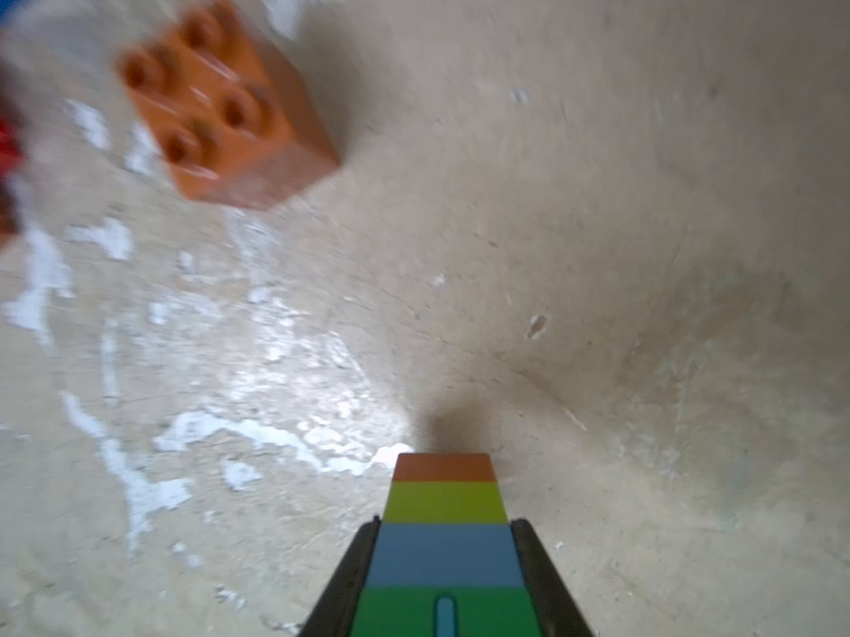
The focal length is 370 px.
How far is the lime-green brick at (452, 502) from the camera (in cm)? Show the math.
True size ≈ 3.0 cm
Edges: (387, 502), (502, 502)
Size in pixels = 502 - 387 = 115 px
Distance from the camera = focal length * true size / size in pixels = 370 * 3.0 / 115 = 9.7 cm
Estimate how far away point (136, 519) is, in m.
0.156
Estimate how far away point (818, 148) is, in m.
0.118
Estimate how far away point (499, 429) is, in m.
0.141
